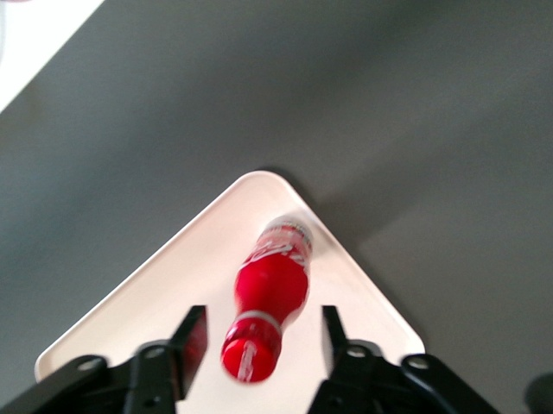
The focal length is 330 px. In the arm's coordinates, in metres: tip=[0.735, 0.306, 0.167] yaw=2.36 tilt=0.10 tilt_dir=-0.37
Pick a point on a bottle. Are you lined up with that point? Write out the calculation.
Bottle: pixel (272, 289)
Going straight down, the gripper lands at: (259, 320)
Offset right in the picture ≈ 0.001 m
Offset up in the picture ≈ 0.001 m
Picture right, in the arm's axes = (cos(yaw), sin(yaw)) = (cos(2.36), sin(2.36)) = (-0.710, 0.704)
Picture up, in the arm's axes = (-sin(yaw), cos(yaw)) = (-0.704, -0.710)
Move = offset right × picture right + offset up × picture up = 0.001 × (-0.710, 0.704) + 0.001 × (-0.704, -0.710) = (-0.001, 0.000) m
Target = tip + move = (0.735, 0.306) + (-0.001, 0.000) = (0.734, 0.306) m
Length of the move = √((-0.001)² + 0.000²) = 0.001 m
Lined up (within 0.02 m)? 0.001 < 0.02, so yes
